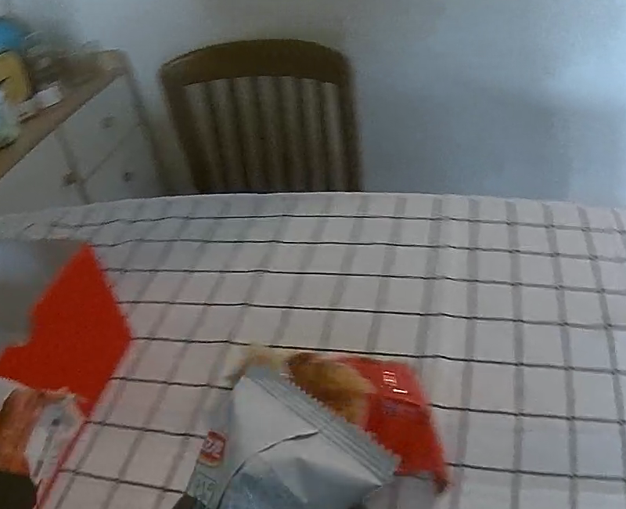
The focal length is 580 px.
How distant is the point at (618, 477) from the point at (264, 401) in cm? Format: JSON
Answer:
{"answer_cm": 29.1}
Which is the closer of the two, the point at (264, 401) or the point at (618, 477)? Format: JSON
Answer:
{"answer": "point at (264, 401)"}
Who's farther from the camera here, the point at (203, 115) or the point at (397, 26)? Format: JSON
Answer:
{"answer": "point at (203, 115)"}
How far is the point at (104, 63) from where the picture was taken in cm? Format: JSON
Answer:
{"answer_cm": 117.8}
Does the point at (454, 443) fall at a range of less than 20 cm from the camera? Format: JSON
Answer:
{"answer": false}
